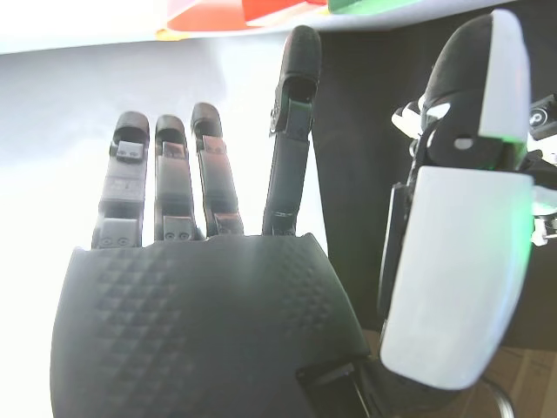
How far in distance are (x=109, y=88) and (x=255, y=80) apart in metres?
0.25

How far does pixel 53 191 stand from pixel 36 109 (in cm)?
10.6

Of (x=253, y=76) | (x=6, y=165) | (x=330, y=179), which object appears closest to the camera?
(x=6, y=165)

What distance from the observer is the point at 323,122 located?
629 millimetres

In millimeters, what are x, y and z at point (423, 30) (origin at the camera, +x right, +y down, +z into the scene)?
(315, -427, 582)

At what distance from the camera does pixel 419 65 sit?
0.64 m

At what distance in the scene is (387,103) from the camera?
69.4 cm

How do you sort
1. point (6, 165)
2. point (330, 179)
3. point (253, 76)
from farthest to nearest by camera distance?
1. point (330, 179)
2. point (253, 76)
3. point (6, 165)

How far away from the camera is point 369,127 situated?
0.70 meters

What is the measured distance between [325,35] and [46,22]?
506 millimetres

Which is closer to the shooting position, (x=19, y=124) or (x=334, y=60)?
(x=19, y=124)

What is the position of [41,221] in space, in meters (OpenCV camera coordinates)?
(-0.325, -0.004, 0.361)

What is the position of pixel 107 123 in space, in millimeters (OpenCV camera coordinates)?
(-247, -145, 387)

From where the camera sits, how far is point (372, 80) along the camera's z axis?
0.67 m

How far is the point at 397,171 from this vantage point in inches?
30.28

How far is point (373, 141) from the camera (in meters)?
0.72

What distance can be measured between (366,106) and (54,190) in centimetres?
65.8

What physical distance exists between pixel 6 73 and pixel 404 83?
0.75m

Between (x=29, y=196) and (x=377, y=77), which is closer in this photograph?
(x=29, y=196)

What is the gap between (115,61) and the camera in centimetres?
37.9

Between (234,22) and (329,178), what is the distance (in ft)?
1.54

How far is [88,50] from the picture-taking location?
35.9cm

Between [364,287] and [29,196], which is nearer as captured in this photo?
[29,196]
